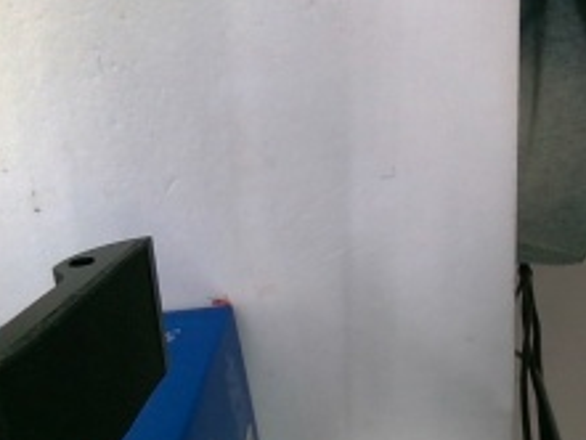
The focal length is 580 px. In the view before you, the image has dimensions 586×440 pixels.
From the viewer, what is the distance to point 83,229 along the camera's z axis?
0.929ft

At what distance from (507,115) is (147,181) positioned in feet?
0.548

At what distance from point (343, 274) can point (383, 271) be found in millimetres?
20

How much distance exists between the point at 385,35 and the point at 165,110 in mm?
101

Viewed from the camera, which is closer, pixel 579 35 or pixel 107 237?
pixel 107 237

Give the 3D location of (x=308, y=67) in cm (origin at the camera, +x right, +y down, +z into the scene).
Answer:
(0.8, -6.6, 25.6)

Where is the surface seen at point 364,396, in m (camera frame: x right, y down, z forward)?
(0.038, 0.094, 0.301)

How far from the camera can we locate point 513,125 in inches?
10.11

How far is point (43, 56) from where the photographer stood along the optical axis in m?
0.262

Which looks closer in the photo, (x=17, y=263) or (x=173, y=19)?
(x=173, y=19)

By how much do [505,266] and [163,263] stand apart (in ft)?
0.547

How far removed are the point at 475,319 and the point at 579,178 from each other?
0.468ft

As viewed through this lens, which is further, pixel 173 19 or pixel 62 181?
pixel 62 181

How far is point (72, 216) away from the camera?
0.923 feet

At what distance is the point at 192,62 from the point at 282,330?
0.132 metres

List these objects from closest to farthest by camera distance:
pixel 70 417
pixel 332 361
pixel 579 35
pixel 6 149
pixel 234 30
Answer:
pixel 70 417 → pixel 234 30 → pixel 6 149 → pixel 332 361 → pixel 579 35

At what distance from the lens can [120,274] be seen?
3.65 inches

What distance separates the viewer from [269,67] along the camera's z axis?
0.257 m

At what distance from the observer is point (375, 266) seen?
280 millimetres

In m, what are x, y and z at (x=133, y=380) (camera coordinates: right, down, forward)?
(-0.025, 0.026, 0.096)

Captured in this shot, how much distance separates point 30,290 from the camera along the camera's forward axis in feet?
0.960

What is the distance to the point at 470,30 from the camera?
24.7 centimetres

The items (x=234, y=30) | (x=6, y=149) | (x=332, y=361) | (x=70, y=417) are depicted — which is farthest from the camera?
(x=332, y=361)
